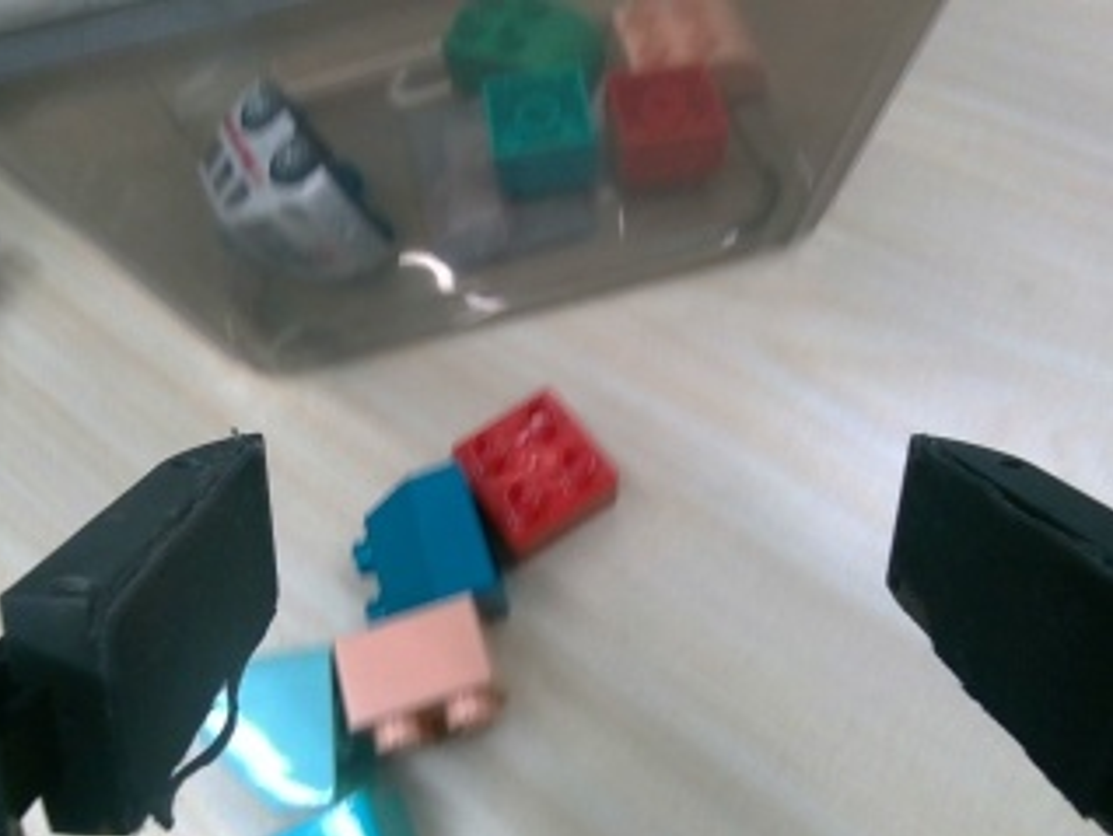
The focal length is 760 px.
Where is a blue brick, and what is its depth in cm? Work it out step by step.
Position in the image: (428, 536)
Opposite edges: (406, 476), (434, 598)
Size in pixels = sqrt((434 - 406)^2 + (598 - 476)^2) = 125 px
True size: about 3.0 cm
Depth = focal length * true size / size in pixels = 760 * 3.0 / 125 = 18.2 cm
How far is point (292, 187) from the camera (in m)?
0.157
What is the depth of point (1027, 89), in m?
0.252
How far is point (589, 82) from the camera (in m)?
0.150
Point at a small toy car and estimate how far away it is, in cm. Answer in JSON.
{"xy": [292, 176], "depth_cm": 15.5}
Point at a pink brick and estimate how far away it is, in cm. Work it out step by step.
Position in the image: (414, 666)
Opposite edges: (343, 698), (488, 657)
Size in pixels = sqrt((488 - 343)^2 + (698 - 657)^2) = 151 px
True size: about 3.2 cm
Depth = focal length * true size / size in pixels = 760 * 3.2 / 151 = 16.1 cm
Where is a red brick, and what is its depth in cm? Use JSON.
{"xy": [533, 466], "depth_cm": 19.1}
